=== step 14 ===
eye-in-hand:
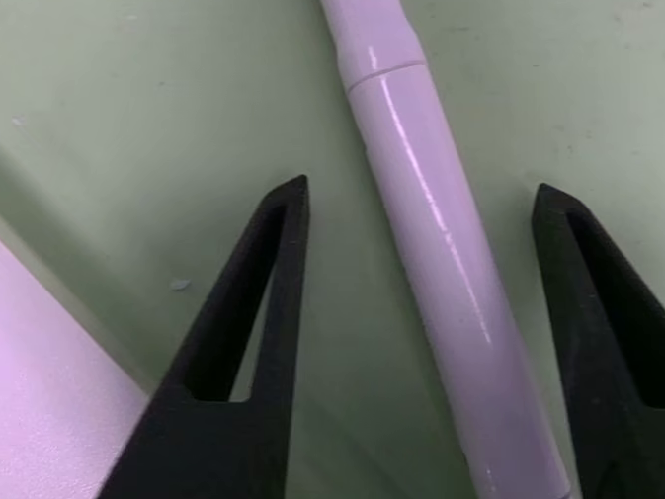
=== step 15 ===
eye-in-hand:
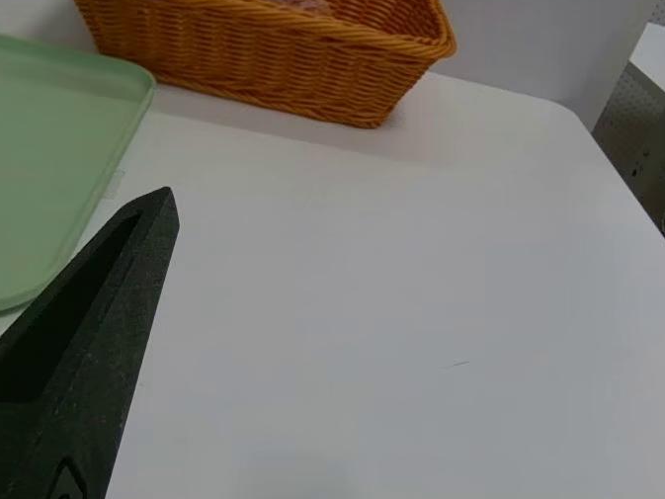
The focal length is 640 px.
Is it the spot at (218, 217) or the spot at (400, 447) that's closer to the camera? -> The spot at (400, 447)
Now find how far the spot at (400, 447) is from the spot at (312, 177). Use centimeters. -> 21.1 centimetres
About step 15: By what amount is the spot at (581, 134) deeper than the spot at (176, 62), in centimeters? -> 13.4 centimetres
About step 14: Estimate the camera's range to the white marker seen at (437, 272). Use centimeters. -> 11.2 centimetres
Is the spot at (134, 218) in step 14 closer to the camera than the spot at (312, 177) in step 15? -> Yes
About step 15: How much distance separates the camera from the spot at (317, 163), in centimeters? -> 44.9 centimetres
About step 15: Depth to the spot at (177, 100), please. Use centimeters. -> 47.3 centimetres
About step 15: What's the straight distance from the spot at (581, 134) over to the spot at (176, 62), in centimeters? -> 38.1 centimetres
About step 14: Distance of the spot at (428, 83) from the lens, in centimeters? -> 11.2 centimetres
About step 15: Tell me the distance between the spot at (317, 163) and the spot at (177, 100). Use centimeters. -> 11.7 centimetres
